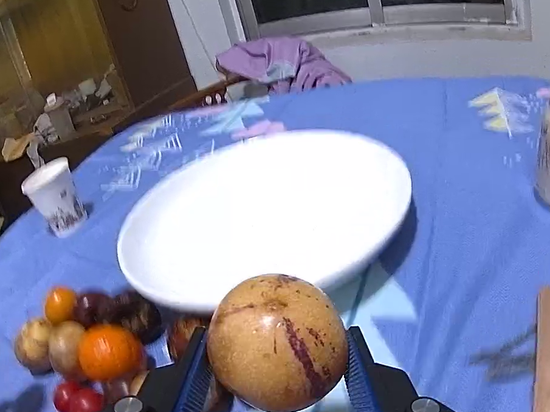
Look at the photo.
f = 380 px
In a camera frame with z pointing forward, is the z-offset from the white paper cup to the larger yellow-brown fruit at pixel 277,341 positive or negative? Negative.
From the camera's view, a person staring at the white paper cup hears 'look at the larger yellow-brown fruit at pixel 277,341'. Which way do they turn, left or right? Right.
Would it be a mistake to describe the larger yellow-brown fruit at pixel 277,341 as being to the left of the white paper cup in this photo? Yes.
If the picture were flipped upside down, would the white paper cup be above the larger yellow-brown fruit at pixel 277,341? No.
